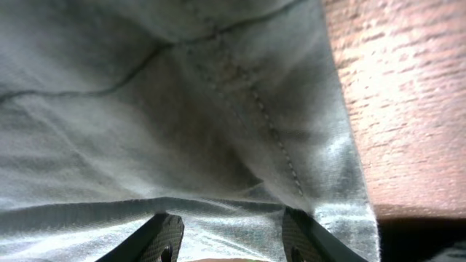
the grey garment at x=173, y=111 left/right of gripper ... left
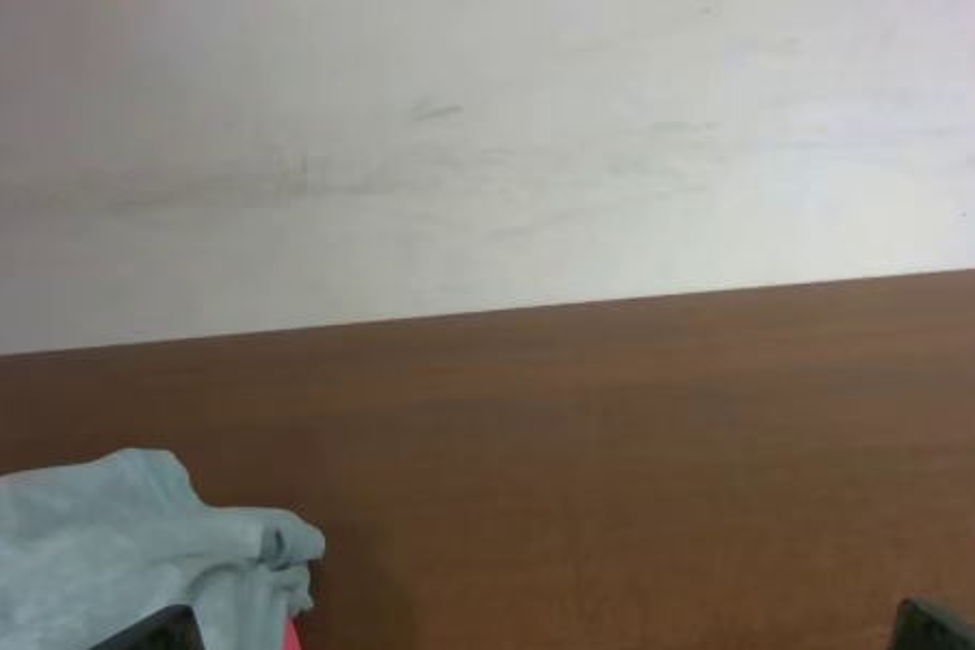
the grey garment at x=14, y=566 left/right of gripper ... left
